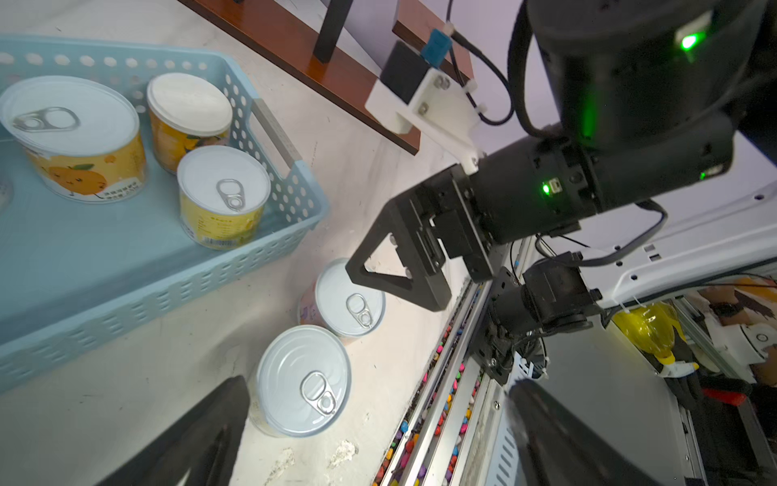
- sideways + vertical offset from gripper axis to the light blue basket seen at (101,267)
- 23.4 centimeters to the left, 3.4 centimeters down.
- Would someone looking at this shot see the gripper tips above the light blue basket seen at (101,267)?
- Nope.
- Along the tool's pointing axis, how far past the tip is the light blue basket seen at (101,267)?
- 13.1 centimeters.
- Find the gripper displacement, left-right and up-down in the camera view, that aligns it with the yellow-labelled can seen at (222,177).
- 14.7 centimeters to the left, 2.1 centimeters up.
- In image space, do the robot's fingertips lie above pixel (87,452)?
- Yep.
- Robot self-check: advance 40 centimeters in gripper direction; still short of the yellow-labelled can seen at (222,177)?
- Nope.
